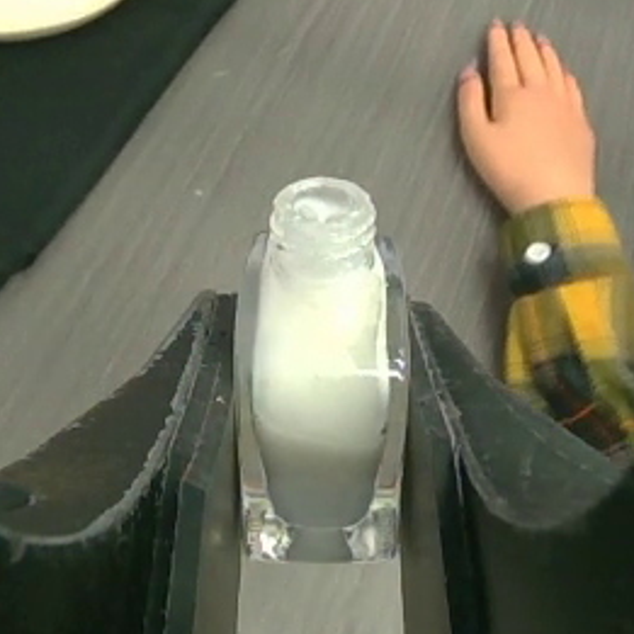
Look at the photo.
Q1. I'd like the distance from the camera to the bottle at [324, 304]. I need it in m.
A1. 0.11 meters or so.

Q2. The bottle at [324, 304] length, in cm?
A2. I'd guess 5 centimeters.

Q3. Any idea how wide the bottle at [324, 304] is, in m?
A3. Best guess: 0.02 meters.

